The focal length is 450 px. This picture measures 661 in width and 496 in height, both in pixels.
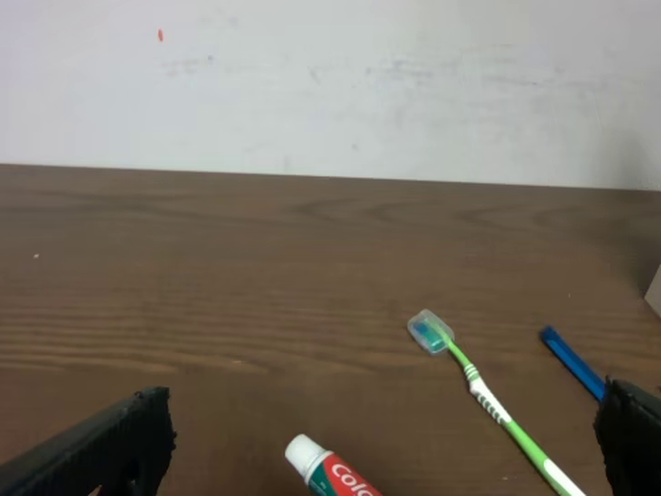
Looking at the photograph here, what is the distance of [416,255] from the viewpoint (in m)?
0.450

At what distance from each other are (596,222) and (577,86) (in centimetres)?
17.3

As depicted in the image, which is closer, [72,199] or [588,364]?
[588,364]

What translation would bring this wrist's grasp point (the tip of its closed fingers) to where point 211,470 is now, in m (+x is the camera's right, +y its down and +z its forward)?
(-0.075, 0.092, 0.164)

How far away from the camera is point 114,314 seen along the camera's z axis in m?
0.371

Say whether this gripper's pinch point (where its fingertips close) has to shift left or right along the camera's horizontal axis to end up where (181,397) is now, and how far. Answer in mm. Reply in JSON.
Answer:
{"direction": "left", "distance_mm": 106}

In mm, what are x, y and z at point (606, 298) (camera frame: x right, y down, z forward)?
(259, 47, 394)

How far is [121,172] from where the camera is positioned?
0.604 metres

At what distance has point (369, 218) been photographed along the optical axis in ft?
1.697

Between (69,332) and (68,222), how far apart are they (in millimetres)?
184

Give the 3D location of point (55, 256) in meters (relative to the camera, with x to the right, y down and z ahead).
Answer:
(-0.252, 0.008, 0.439)

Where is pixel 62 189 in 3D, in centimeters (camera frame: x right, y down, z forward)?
(-31.5, -6.9, 56.1)

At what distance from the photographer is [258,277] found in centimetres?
41.7

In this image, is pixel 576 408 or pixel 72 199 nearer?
pixel 576 408

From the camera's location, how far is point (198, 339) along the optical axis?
349 millimetres

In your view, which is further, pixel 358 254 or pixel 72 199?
pixel 72 199

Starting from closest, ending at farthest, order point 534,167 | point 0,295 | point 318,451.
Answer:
1. point 318,451
2. point 0,295
3. point 534,167

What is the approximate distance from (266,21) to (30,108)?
12.23 inches

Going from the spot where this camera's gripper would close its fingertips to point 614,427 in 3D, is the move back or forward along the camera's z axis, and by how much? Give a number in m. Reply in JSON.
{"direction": "back", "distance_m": 0.019}

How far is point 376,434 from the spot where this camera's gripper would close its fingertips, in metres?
0.201

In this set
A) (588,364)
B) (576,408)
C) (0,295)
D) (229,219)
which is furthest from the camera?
(229,219)

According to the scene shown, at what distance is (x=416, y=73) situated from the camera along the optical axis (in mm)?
533

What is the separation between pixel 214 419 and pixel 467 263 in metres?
0.275

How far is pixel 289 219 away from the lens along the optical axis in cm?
51.0

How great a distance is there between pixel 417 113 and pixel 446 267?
0.227 meters

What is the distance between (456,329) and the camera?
1.174 feet

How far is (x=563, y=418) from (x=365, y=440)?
0.135 metres
